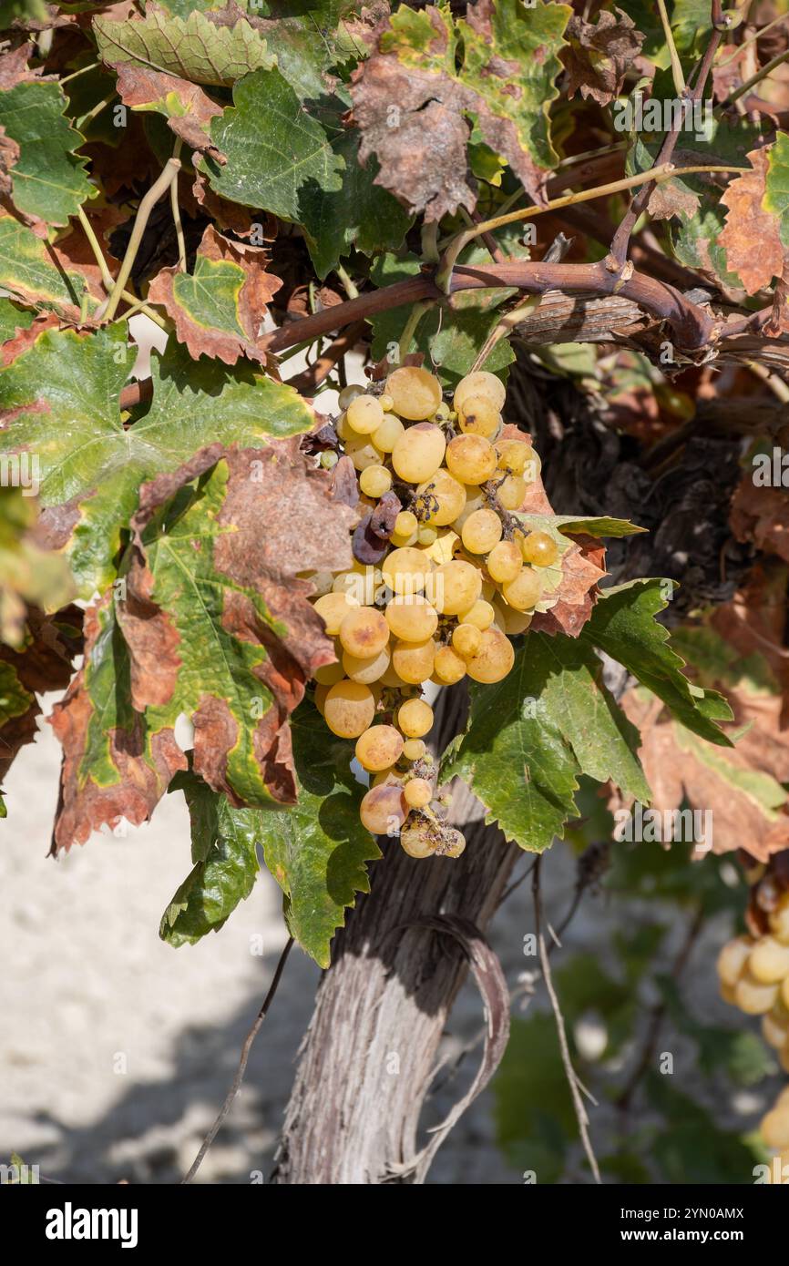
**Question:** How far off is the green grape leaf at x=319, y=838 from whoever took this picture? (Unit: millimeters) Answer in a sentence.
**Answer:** Measured from the camera, the green grape leaf at x=319, y=838 is 595 mm away.

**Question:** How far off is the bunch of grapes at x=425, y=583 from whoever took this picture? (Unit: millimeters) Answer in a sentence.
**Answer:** Measured from the camera, the bunch of grapes at x=425, y=583 is 546 mm away.

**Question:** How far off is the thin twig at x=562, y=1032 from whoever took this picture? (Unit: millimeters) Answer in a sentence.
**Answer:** Measured from the camera, the thin twig at x=562, y=1032 is 726 mm away.

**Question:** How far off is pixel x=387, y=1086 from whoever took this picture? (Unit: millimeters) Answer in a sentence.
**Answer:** Measured from the camera, pixel x=387, y=1086 is 744 mm away.

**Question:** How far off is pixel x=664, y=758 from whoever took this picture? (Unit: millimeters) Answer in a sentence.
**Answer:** Measured from the camera, pixel x=664, y=758 is 757 mm away.

